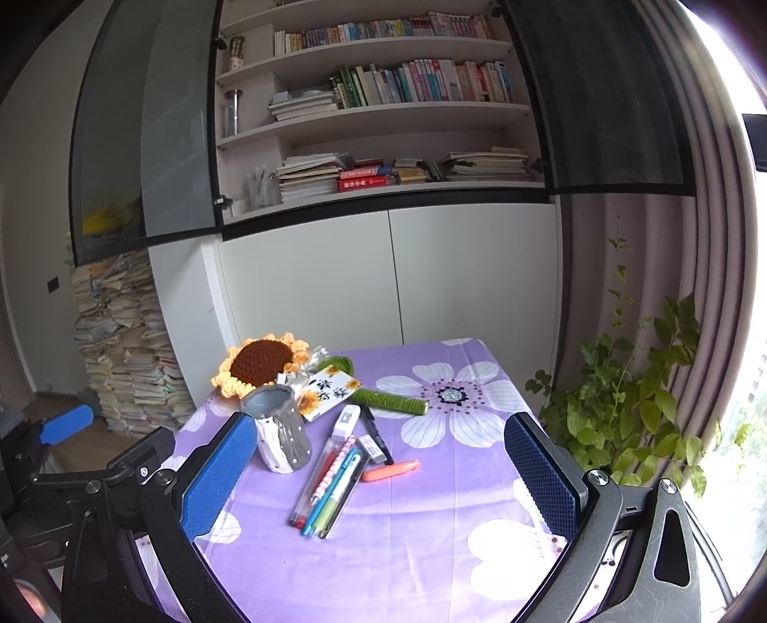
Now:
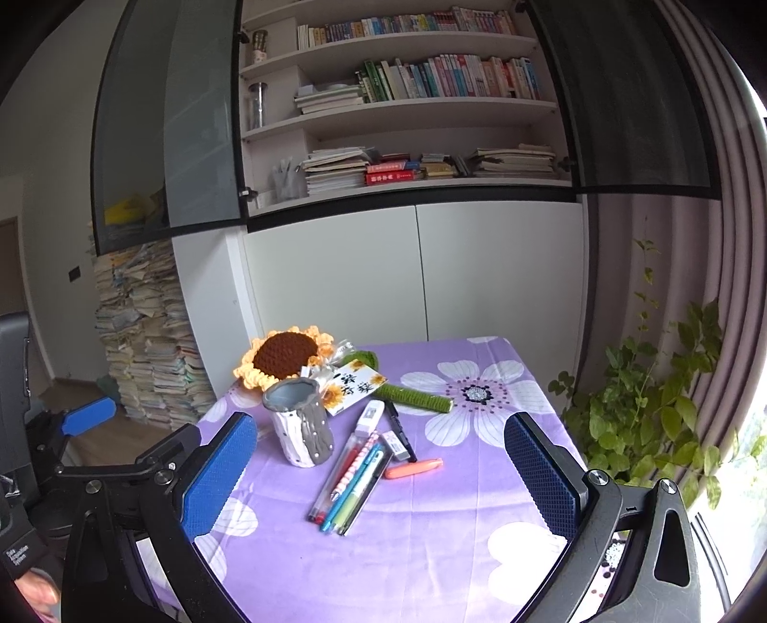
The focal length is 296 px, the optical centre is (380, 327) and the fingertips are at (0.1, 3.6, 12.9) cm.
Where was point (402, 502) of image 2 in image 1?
[380, 504]
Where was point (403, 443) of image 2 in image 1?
[379, 446]
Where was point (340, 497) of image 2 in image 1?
[319, 501]
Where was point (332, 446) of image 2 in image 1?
[310, 452]
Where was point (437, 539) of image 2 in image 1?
[418, 539]
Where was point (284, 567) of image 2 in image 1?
[268, 572]
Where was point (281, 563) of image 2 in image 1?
[265, 568]
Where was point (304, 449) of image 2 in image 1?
[282, 455]
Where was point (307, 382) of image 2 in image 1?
[283, 389]
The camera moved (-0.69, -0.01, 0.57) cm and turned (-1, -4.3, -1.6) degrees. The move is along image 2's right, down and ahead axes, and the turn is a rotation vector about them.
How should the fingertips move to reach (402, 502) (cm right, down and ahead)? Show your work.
In image 1: (380, 504)
Lens distortion: too large to triangulate
Depth ≈ 27.6 cm
Right of the camera ≈ 2.3 cm
Down from the camera ≈ 18.7 cm
Offset = (right, down, depth) − fingertips = (2.3, 18.7, 27.6) − (0.1, 3.6, 12.9) = (2.2, 15.1, 14.7) cm
Between the fingers? no
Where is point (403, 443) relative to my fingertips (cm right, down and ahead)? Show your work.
In image 1: (379, 446)
Lens distortion: small
Without the rotation = (379, 446) rotated by (1, 4.3, 1.6) degrees = (398, 441)
Parallax in x = 398 − 403 = -5 px, too small to triangulate
Depth ≈ 36.0 cm
Right of the camera ≈ 2.9 cm
Down from the camera ≈ 14.8 cm
Offset = (right, down, depth) − fingertips = (2.9, 14.8, 36.0) − (0.1, 3.6, 12.9) = (2.8, 11.2, 23.1) cm
Between the fingers? no
